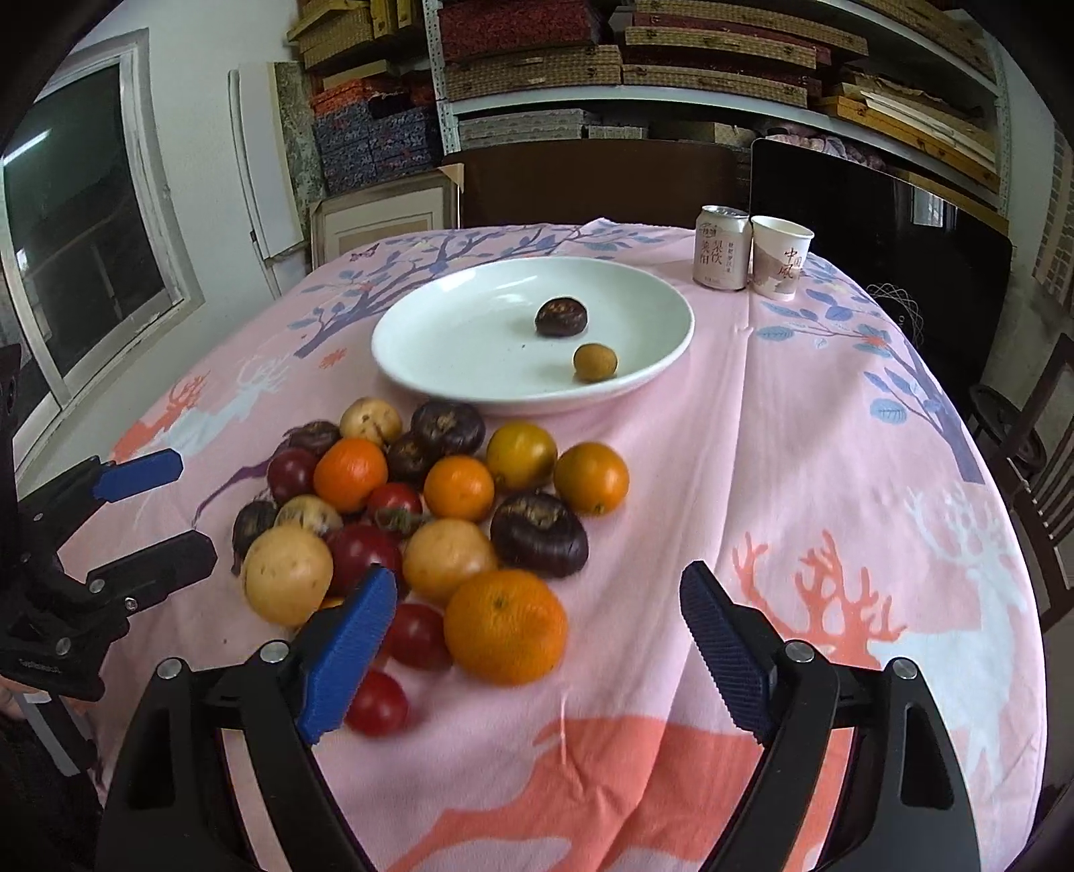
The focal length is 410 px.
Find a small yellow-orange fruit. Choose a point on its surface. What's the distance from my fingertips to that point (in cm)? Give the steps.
Where the fingertips would meet: pixel (543, 571), depth ~ 12.9 cm
Small yellow-orange fruit: pixel (595, 363), depth ~ 26.5 cm
Ahead = object depth - fingertip depth = 26.5 - 12.9 = 13.6 cm
Right of the fingertips ~ 3.5 cm
Down from the fingertips ~ -9.8 cm
Distance = sqrt(ahead**2 + right**2 + down**2) = sqrt(13.6**2 + 3.5**2 + (-9.8)**2) = 17.1 cm
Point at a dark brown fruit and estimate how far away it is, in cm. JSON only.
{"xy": [561, 317], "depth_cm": 31.4}
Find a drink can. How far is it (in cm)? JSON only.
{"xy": [722, 249], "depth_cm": 36.7}
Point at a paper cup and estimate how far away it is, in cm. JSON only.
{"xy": [779, 259], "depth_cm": 34.3}
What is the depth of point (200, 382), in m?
0.37
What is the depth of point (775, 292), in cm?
37.3
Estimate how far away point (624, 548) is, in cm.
19.1
